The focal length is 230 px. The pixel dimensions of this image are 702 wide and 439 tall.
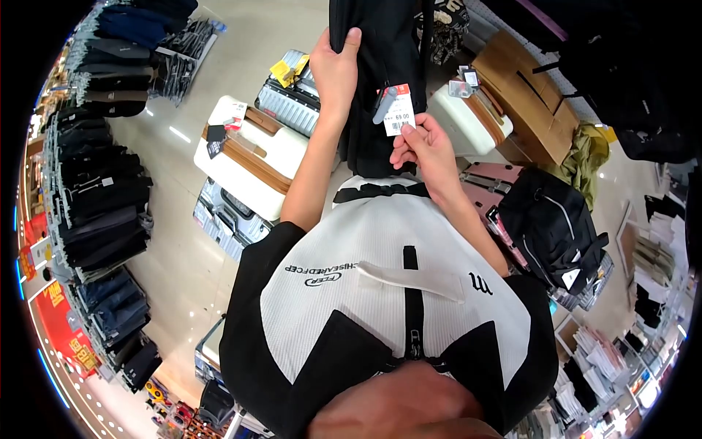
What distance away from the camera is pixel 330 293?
0.212 meters

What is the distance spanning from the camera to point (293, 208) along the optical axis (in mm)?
328

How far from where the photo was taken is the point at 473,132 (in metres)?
0.824

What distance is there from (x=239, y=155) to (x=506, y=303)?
0.847m

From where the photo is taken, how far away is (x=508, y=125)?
0.795 metres

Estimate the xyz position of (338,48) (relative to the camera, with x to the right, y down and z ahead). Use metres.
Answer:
(-0.027, -0.222, 0.219)

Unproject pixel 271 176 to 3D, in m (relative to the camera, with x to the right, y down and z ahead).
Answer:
(-0.304, -0.165, 0.718)

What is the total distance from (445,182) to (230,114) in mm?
783

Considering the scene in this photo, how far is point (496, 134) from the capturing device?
808 mm

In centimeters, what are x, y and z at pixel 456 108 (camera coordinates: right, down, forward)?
(41.1, -49.4, 80.0)

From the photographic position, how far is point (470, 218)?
0.298 m

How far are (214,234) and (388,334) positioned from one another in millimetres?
1047

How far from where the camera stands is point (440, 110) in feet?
2.899

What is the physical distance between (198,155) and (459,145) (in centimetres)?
119.0

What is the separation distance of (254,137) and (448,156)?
658 millimetres

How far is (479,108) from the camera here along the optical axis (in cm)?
78.4

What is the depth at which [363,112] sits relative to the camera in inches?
11.80
